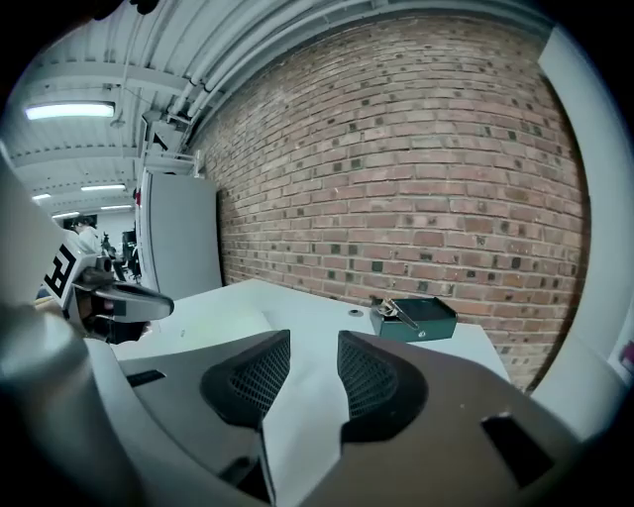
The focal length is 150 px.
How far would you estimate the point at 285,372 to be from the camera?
0.091 meters

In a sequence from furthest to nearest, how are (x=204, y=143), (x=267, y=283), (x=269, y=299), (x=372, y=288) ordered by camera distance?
(x=204, y=143)
(x=267, y=283)
(x=269, y=299)
(x=372, y=288)

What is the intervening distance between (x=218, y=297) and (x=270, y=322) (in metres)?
0.375

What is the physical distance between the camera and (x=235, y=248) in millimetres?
1069

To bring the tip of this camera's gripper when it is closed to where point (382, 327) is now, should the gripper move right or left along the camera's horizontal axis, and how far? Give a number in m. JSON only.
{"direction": "right", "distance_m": 0.191}

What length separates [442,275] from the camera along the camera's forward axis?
0.436 meters

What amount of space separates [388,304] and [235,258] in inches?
42.76

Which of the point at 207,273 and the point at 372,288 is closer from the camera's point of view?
the point at 372,288

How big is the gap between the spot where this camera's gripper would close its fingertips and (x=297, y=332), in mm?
388

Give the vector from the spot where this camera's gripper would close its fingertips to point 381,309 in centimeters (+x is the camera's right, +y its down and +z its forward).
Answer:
(20.2, 9.7, 29.1)

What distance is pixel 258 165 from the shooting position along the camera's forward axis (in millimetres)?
825

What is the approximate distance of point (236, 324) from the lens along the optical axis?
0.368 meters

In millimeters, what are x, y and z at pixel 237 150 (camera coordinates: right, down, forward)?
(-589, -824, 927)

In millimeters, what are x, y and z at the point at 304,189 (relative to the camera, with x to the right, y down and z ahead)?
(-46, -326, 680)

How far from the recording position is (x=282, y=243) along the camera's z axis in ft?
2.627

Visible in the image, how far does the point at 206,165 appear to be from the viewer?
1.240 meters

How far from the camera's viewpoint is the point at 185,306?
547 mm

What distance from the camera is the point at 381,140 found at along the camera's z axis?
1.534 feet

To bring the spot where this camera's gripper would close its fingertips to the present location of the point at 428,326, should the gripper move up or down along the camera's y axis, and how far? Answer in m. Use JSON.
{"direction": "down", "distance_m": 0.137}

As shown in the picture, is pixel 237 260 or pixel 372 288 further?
pixel 237 260

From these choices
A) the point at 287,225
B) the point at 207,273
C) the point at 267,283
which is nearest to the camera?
the point at 287,225

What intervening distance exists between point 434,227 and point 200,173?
2127mm

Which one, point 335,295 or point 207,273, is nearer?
point 335,295

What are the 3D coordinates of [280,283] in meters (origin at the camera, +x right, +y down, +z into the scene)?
(-0.195, 0.153, 0.853)

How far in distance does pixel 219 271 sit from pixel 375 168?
4.215ft

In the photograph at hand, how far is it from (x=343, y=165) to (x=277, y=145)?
1.463ft

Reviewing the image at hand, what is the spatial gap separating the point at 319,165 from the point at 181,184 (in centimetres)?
96.1
